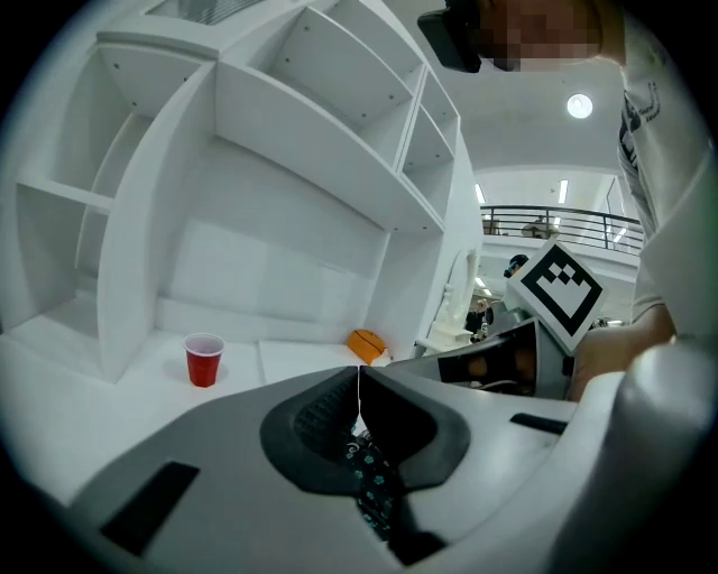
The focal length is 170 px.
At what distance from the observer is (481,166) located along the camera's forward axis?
3.395 metres

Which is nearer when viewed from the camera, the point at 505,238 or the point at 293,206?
the point at 293,206

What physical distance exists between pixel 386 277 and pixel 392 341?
0.254 meters

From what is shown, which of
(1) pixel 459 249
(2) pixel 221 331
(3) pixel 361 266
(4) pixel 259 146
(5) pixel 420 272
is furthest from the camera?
(1) pixel 459 249

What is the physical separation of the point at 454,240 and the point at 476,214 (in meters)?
0.698

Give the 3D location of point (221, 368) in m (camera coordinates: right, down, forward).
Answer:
(-0.297, 0.185, 0.294)

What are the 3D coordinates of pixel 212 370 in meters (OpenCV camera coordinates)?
(-0.254, 0.152, 0.228)

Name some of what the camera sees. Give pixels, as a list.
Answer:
- red cup (202,359)
- dark dotted cloth (371,482)

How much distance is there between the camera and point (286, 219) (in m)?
0.465

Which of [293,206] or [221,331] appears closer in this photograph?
[221,331]

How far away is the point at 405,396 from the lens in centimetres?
6.9

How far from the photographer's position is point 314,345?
54.8 centimetres

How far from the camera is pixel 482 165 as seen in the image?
335.0 centimetres

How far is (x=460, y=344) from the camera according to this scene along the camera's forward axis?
1.233m

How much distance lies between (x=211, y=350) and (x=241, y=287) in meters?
0.213

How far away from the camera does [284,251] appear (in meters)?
0.480

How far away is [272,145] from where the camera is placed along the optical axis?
0.323 m

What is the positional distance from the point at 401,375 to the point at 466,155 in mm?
1932
